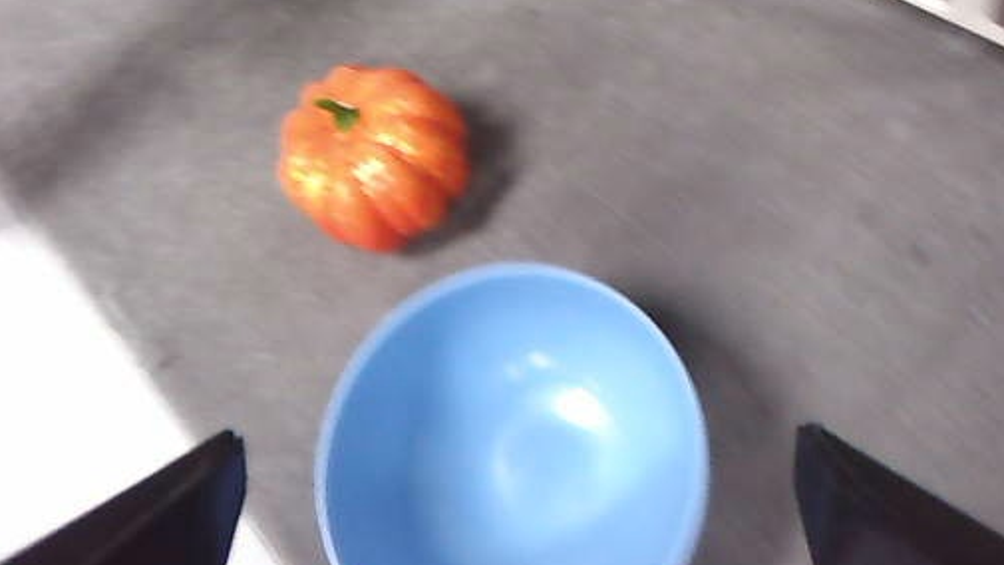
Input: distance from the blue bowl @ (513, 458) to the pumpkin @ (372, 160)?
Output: 0.136 m
